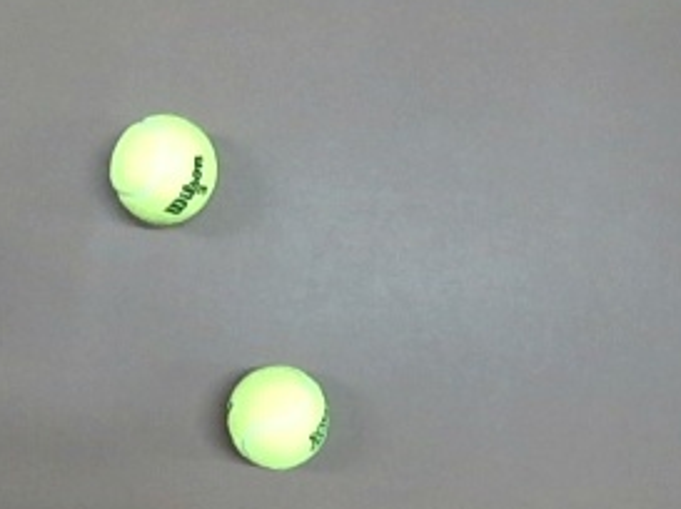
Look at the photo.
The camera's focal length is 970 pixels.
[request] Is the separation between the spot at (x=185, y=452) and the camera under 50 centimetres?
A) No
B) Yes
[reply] A) No
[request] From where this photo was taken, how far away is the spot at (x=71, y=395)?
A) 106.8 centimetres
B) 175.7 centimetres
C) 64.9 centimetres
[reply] C) 64.9 centimetres
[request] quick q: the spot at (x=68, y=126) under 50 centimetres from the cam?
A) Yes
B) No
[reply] B) No
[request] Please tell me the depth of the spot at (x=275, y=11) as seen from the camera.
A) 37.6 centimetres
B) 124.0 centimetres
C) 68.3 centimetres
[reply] C) 68.3 centimetres
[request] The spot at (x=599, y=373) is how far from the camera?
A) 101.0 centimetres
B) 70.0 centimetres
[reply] B) 70.0 centimetres
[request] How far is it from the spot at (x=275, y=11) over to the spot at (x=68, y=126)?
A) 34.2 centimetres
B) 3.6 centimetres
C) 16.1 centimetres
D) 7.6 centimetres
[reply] C) 16.1 centimetres
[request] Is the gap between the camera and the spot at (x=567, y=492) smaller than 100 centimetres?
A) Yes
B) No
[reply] A) Yes
